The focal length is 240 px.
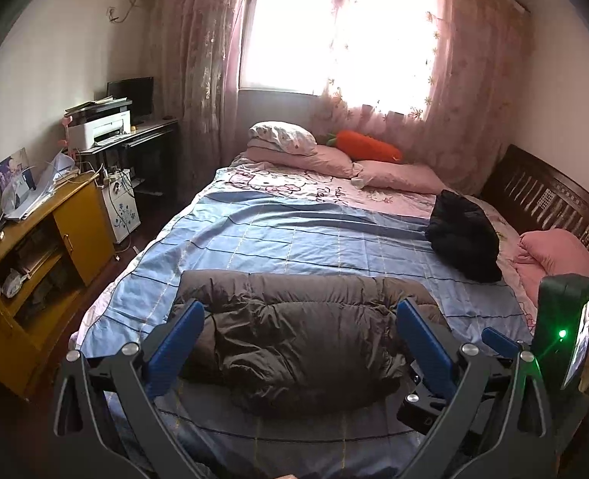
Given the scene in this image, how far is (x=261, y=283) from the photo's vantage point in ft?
1.705

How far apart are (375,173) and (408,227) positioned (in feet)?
1.697

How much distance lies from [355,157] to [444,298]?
1296mm

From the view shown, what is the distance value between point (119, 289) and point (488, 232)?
4.596ft

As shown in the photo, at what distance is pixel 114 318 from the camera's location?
48.7 centimetres

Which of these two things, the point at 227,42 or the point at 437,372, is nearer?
the point at 437,372

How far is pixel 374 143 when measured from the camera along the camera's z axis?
5.426ft

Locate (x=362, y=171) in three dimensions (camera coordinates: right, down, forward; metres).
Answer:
(0.454, -0.458, 1.497)

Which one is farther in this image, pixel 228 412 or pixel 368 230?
pixel 368 230

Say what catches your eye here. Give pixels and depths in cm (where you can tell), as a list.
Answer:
- pink pillows (338, 162): 155.8 cm
- yellow cabinet (50, 239)
- orange carrot cushion (367, 145): 164.6 cm
- white printer (102, 129)

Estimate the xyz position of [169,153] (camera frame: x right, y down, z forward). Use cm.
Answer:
(-116.9, -79.6, 187.2)

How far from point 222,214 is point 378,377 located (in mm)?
852

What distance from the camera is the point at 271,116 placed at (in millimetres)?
1781

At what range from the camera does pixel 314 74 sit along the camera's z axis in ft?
5.061

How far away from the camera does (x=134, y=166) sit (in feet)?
6.078

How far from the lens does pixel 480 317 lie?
24.44 inches

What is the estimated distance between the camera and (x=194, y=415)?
0.344 meters
